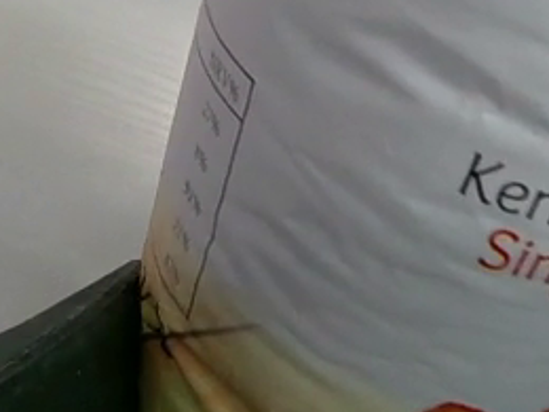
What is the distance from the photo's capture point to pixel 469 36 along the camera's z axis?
2.99 inches

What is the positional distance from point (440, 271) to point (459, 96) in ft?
0.063

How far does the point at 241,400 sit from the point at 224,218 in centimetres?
2.4

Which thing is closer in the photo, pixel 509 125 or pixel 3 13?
pixel 509 125

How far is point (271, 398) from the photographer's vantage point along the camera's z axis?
0.105m

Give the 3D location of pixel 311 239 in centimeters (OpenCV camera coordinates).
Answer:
(0.4, 0.4, 9.2)

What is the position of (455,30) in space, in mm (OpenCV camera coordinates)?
(17, -17, 76)

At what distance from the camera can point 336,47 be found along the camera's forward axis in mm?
83

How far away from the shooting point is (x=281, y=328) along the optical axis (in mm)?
100

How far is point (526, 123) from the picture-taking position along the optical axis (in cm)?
7.7

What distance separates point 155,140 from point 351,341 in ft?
0.827

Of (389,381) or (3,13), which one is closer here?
(389,381)

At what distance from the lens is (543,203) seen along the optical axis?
0.261 ft

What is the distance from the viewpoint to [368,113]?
0.083 metres

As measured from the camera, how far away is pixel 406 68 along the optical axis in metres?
0.080

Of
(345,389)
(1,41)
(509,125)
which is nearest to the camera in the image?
(509,125)

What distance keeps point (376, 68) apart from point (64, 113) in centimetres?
26.3

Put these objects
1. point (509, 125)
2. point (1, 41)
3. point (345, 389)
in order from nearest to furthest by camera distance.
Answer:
point (509, 125), point (345, 389), point (1, 41)

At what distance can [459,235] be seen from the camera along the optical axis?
84mm

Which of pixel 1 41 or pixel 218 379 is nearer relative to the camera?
pixel 218 379

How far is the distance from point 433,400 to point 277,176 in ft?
0.104

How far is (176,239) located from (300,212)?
0.025 meters

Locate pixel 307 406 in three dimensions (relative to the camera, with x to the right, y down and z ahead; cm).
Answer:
(0.4, 2.4, 10.2)
